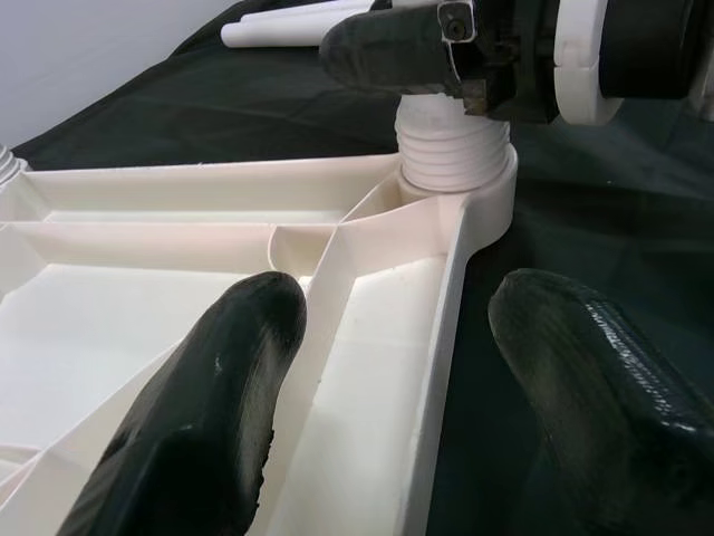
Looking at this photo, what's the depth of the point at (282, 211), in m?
about 0.261 m
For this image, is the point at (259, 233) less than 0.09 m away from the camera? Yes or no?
no
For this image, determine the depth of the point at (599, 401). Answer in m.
about 0.063 m
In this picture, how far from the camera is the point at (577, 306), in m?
about 0.074 m
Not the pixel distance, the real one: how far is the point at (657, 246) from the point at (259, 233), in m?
about 0.185 m
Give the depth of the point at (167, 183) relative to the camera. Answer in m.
about 0.271 m
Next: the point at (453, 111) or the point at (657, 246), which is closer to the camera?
the point at (453, 111)
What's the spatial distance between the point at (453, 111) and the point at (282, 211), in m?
about 0.121 m
